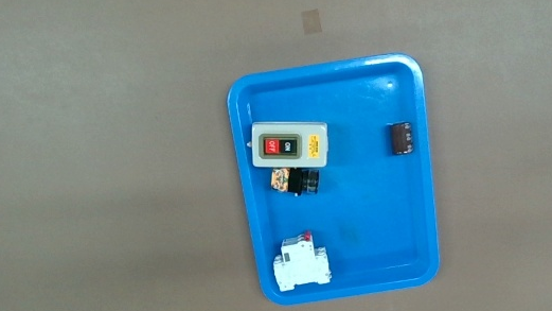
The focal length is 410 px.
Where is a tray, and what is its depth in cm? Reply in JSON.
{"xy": [371, 212], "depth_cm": 60.0}
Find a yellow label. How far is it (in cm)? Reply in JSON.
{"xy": [313, 148], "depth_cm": 52.9}
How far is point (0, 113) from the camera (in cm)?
56.3
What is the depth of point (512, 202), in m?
0.599
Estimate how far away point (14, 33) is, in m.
0.542
